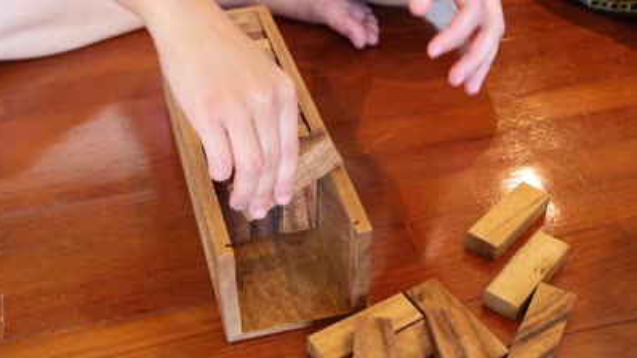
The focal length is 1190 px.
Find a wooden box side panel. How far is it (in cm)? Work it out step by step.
Position in the image: (208, 219)
Edges: (167, 85), (237, 338)
Size in the image = √((237 - 167)² + (338 - 85)²) = 263 px
Actual size ≈ 16.6 cm
Depth = focal length · actual size / size in the image = 1190 · 16.6 / 263 = 75.1 cm
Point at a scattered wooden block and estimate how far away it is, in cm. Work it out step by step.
Position in the image: (343, 331)
Edges: (311, 355), (410, 302)
Size in the image = √((410 - 311)² + (355 - 302)²) = 112 px
Actual size ≈ 7.2 cm
Depth = focal length · actual size / size in the image = 1190 · 7.2 / 112 = 76.5 cm
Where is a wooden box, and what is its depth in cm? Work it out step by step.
Position in the image: (279, 259)
Edges: (234, 10), (298, 326)
Size in the image = √((298 - 234)² + (326 - 10)²) = 322 px
Actual size ≈ 21.7 cm
Depth = focal length · actual size / size in the image = 1190 · 21.7 / 322 = 80.2 cm
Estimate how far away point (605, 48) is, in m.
1.009
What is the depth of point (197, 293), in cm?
81.7
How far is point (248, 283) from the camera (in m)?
0.810
